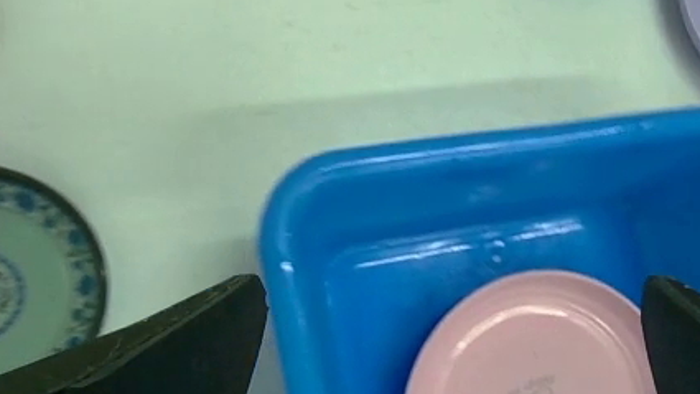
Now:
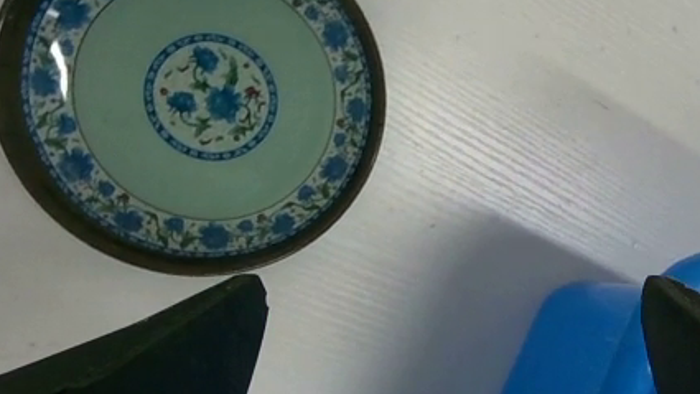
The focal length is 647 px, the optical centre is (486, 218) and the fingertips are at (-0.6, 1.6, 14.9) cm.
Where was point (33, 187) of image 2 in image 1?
out of view
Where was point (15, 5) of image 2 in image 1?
out of view
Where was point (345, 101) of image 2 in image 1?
[64, 237]
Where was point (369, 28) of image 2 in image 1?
[43, 183]
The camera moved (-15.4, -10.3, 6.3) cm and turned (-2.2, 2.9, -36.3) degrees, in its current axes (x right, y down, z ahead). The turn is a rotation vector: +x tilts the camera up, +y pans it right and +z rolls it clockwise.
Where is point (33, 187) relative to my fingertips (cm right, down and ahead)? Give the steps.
In image 1: out of view, so can't triangulate
Depth ≈ 24.4 cm
Right of the camera ≈ -17.3 cm
Down from the camera ≈ -1.2 cm
Offset = (right, down, depth) − fingertips = (-17.3, -1.2, 24.4) − (-0.6, 1.6, 14.9) = (-16.7, -2.8, 9.5) cm
Between the fingers? no
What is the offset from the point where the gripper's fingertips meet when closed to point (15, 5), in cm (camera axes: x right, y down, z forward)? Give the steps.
In image 1: out of view, so can't triangulate
Depth ≈ 23.6 cm
Right of the camera ≈ -17.5 cm
Down from the camera ≈ -7.9 cm
Offset = (right, down, depth) − fingertips = (-17.5, -7.9, 23.6) − (-0.6, 1.6, 14.9) = (-16.9, -9.5, 8.7) cm
Between the fingers? no
